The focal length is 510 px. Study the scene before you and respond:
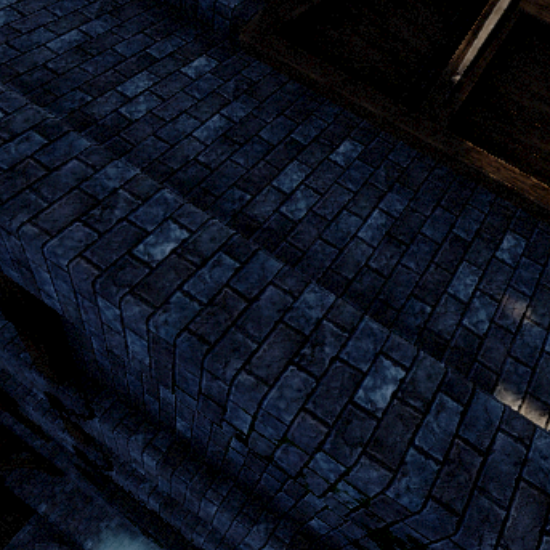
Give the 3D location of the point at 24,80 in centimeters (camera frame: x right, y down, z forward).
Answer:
(-191, -147, 406)

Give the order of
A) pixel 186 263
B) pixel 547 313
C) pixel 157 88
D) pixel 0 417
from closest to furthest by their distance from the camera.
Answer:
1. pixel 186 263
2. pixel 547 313
3. pixel 157 88
4. pixel 0 417

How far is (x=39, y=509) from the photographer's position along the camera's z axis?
12613 millimetres

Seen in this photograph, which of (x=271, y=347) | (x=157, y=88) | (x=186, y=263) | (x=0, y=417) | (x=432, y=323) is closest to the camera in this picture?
(x=271, y=347)

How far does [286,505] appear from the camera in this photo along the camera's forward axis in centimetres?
457

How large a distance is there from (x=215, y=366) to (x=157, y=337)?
39 centimetres

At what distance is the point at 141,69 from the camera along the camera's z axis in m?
4.38

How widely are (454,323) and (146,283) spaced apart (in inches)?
79.8

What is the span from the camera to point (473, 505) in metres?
2.44

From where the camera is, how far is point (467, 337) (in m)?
3.38

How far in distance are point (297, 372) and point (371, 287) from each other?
1040 mm

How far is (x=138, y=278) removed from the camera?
2.87m

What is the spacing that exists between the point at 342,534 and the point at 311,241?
99.4 inches

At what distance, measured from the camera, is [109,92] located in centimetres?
415

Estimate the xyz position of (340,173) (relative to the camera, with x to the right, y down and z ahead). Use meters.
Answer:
(0.53, -0.79, 4.08)

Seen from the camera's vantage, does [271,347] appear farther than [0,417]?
No

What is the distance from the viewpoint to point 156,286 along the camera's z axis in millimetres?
2859

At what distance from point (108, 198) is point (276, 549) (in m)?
3.60

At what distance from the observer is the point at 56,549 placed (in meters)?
12.2

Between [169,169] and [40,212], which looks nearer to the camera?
[40,212]

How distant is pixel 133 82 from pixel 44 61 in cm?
71

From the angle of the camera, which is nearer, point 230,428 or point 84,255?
point 84,255

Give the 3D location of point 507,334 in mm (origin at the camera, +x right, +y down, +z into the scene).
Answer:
(1594, 413, 3449)
